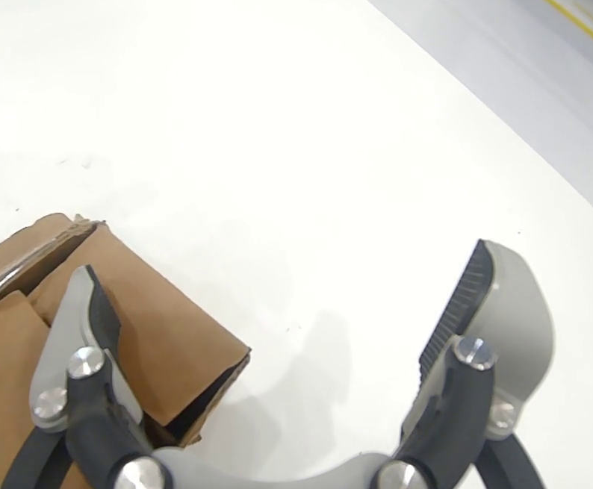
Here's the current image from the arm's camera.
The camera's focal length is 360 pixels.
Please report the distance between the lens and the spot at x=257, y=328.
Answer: 21.3 cm.
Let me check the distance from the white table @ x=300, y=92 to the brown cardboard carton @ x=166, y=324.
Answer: 25.6 cm.
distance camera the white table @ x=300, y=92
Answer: 31.5 cm.
